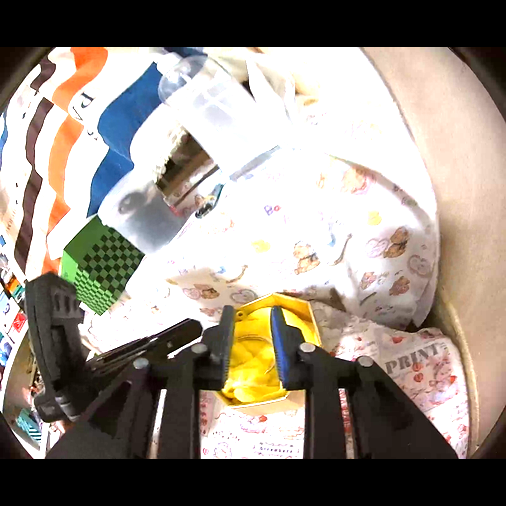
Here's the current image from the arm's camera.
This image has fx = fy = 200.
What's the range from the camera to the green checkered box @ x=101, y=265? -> 0.251 meters
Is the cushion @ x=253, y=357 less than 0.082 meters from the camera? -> no
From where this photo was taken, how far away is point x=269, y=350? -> 0.183 meters
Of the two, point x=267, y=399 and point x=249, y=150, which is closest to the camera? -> point x=267, y=399
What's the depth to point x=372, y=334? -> 0.145 meters
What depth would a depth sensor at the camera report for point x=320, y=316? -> 0.196 meters
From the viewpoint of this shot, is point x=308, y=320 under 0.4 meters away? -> yes
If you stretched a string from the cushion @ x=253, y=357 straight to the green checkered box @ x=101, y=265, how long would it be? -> 0.276 meters
